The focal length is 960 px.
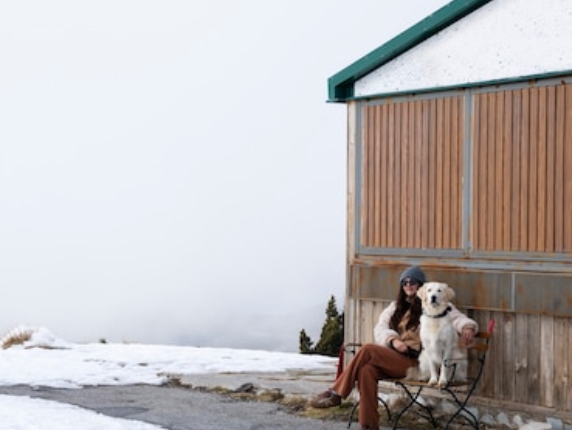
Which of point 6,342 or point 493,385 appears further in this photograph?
point 6,342

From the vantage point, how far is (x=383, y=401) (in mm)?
9384

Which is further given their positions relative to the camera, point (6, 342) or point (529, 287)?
point (6, 342)

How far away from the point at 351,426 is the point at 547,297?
7.16ft

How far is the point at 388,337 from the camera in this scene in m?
8.90

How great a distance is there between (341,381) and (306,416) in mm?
1050

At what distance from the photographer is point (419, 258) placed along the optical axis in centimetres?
967

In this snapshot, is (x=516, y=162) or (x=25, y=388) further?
(x=25, y=388)

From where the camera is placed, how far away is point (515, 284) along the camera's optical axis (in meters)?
8.75

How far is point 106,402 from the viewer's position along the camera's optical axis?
1067cm

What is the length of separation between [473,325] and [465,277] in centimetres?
85

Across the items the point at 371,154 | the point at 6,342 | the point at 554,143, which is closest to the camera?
the point at 554,143

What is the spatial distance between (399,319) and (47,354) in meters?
8.34

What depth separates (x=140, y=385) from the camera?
40.1ft

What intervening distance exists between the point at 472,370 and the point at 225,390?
3.49 m

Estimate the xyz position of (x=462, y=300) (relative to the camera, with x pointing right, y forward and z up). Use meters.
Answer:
(1.68, 9.20, -0.81)

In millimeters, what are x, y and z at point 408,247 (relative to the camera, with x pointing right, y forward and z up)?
(1235, 9766, -328)

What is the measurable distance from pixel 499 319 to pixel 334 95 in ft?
9.90

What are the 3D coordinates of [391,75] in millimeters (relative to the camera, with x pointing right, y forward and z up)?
(1075, 9872, 1423)

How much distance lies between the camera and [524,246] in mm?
8764

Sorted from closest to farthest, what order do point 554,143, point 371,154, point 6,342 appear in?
point 554,143, point 371,154, point 6,342

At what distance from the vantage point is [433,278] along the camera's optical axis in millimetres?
9442

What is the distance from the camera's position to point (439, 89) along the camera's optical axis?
947 cm
